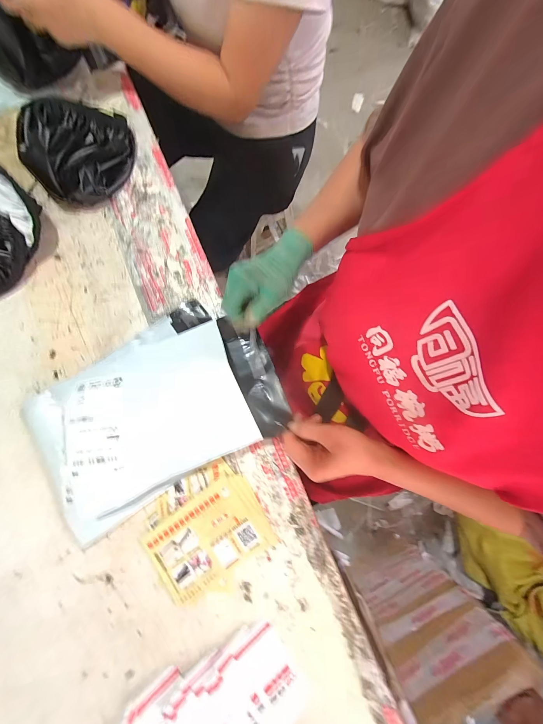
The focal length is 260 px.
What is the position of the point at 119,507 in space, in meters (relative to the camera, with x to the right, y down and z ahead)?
(-0.198, 0.189, 0.336)

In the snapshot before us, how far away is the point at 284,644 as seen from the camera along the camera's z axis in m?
0.332

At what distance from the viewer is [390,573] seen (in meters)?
0.883

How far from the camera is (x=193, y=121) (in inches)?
29.03

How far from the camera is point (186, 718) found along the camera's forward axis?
309mm

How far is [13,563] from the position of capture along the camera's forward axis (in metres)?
0.346

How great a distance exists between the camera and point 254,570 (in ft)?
1.142

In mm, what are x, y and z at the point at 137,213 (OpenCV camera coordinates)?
(-227, -252, 437)

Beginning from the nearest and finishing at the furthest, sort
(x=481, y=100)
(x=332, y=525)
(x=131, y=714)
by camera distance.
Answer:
(x=481, y=100) < (x=131, y=714) < (x=332, y=525)

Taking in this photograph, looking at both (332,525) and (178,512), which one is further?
(332,525)

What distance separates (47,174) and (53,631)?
642mm

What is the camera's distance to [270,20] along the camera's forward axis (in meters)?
0.450

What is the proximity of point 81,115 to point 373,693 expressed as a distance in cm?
87.5

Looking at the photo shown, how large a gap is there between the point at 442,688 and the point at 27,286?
3.644 feet

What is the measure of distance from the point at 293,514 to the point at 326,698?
0.216 m

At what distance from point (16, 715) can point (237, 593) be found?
0.306m

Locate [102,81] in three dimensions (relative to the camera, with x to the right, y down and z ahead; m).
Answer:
(-0.319, -0.528, 0.487)

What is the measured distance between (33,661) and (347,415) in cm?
52.0

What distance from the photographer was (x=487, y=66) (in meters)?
0.158

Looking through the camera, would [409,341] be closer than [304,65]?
Yes

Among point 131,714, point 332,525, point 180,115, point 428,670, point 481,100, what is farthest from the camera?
point 332,525

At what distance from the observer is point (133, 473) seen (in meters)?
0.323

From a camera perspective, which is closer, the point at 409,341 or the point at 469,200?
the point at 469,200
